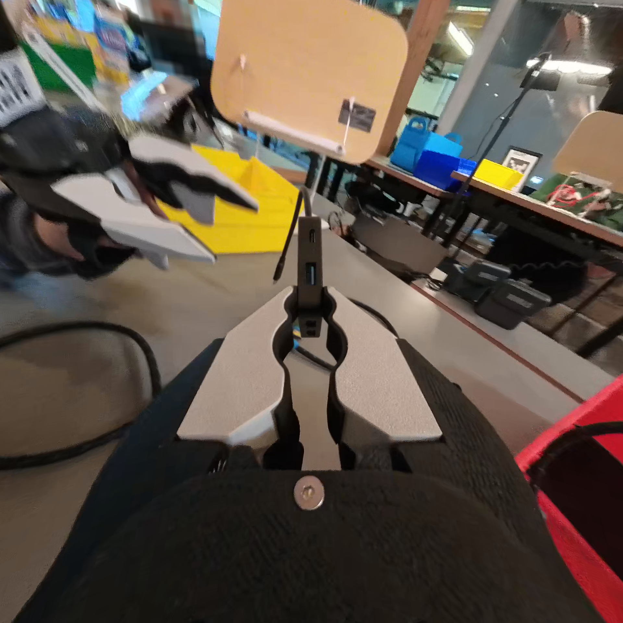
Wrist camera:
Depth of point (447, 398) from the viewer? 7.3 centimeters
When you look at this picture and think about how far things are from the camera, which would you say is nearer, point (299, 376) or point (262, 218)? point (299, 376)
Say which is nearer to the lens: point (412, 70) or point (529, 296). point (529, 296)
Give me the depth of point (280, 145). 365.0 centimeters
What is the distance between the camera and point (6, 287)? 24.9 centimeters
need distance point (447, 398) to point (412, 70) 324.3 centimeters
